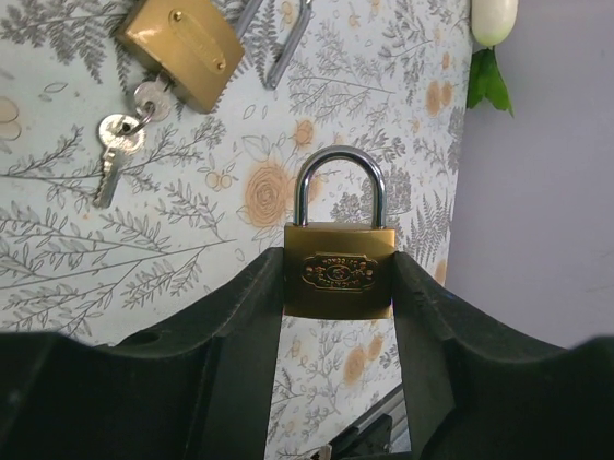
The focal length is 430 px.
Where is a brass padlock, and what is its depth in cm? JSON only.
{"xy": [335, 262], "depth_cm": 13.9}
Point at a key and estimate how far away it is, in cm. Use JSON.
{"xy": [120, 148], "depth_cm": 20.0}
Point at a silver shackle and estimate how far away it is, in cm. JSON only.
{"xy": [355, 155], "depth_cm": 13.9}
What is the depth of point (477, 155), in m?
0.606
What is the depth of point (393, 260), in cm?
13.7
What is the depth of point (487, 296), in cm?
60.8
